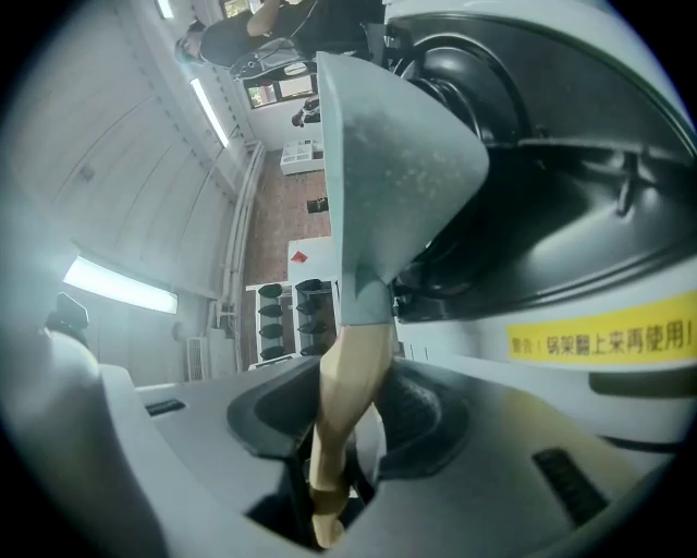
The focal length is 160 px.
Question: Which one is less deep in the scene, the spot at pixel column 205, row 215 or the spot at pixel column 309, row 330?
Answer: spot at pixel column 309, row 330

Question: Which has the lower depth value, the spot at pixel column 235, row 317 or the spot at pixel column 251, row 244?
Answer: spot at pixel column 235, row 317

Question: How far back from the lens is the spot at pixel column 254, row 223, in meters? Leave out the unit.
Answer: 2.71

Question: From the camera, how far is the spot at pixel column 259, row 161, in meters? Leave out the unit.
Answer: 3.02

Question: Estimate how far the spot at pixel column 235, row 317 lies from the spot at pixel column 309, row 330 in the physical scene. Report lengths in meters. Leave out the unit.
Answer: 1.31

Question: what is distance of the spot at pixel column 278, row 172 to the camera
Report lengths in meters. Leave out the unit.
Answer: 3.09

Question: how far away is the spot at pixel column 251, row 244 from the spot at pixel column 254, row 223
Report lengths in meters. Leave out the unit.
Answer: 0.43

